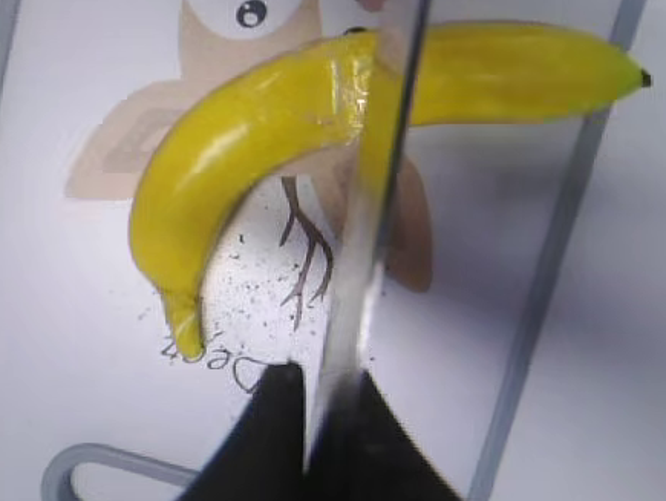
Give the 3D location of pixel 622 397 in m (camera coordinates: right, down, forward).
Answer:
(0.110, 0.056, 0.296)

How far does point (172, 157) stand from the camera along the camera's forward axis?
0.808ft

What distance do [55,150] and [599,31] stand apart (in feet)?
0.663

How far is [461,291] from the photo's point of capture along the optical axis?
284 millimetres

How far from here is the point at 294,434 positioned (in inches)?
3.84

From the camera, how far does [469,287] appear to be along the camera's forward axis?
0.284 m

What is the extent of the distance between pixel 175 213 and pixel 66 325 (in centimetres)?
7.5

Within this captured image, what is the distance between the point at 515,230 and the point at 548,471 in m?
0.097

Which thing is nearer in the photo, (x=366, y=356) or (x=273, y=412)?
(x=273, y=412)

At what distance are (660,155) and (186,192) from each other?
17.1cm

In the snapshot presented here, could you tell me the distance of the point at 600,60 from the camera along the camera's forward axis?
0.777 feet

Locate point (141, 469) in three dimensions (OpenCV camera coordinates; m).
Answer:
(-0.075, 0.086, 0.298)

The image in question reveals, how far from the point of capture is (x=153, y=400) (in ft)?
0.960

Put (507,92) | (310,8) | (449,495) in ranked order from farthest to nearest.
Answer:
1. (310,8)
2. (507,92)
3. (449,495)

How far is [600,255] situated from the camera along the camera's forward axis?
28.6cm

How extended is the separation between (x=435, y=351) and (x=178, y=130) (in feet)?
0.413

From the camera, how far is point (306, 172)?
276mm

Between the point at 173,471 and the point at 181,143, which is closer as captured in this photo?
the point at 181,143

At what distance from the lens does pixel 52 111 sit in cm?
27.4

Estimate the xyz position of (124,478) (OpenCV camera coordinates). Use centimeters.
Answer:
(-8.3, 9.1, 30.1)

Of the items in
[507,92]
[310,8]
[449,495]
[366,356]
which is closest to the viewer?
[449,495]

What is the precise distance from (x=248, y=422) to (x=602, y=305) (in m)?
0.222

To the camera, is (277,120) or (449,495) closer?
(449,495)
